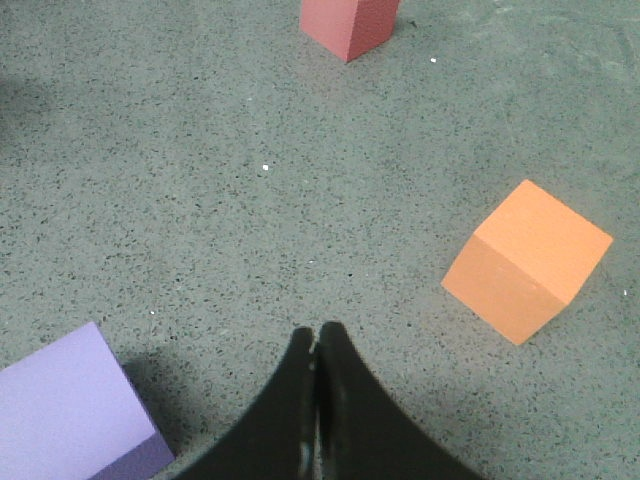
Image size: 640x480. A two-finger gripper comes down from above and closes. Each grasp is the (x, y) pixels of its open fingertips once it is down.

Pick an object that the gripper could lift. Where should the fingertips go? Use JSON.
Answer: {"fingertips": [[465, 221], [580, 308]]}

